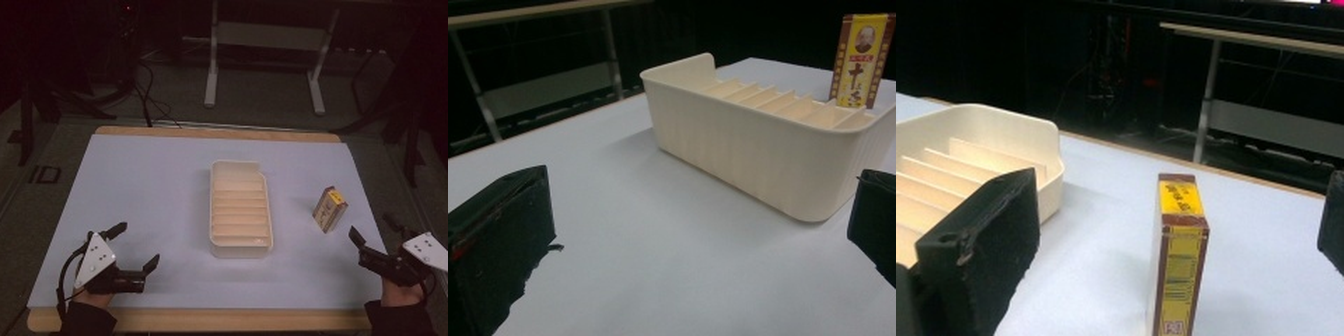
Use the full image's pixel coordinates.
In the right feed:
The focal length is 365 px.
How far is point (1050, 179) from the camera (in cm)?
34.6
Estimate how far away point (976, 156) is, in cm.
38.0
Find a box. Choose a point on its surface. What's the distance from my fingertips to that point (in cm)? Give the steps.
Where the fingertips would meet: at (1171, 194), depth ~ 11.2 cm
Box: at (1177, 269), depth ~ 19.2 cm
Forward = object depth - fingertip depth = 19.2 - 11.2 = 8.0 cm
Right of the fingertips ~ 1.0 cm
Down from the fingertips ~ 4.5 cm
Total distance = sqrt(forward**2 + right**2 + down**2) = sqrt(8.0**2 + 1.0**2 + 4.5**2) = 9.2 cm
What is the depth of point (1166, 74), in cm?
214.2
